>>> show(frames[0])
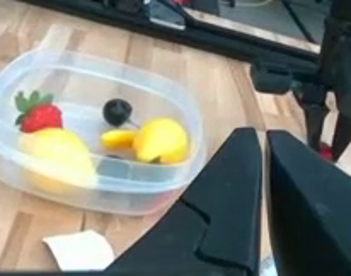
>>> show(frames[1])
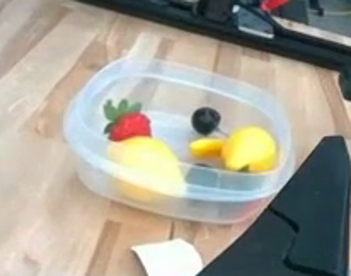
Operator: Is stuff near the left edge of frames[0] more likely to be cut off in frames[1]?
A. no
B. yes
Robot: A
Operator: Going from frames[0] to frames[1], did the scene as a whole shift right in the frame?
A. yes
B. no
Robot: A
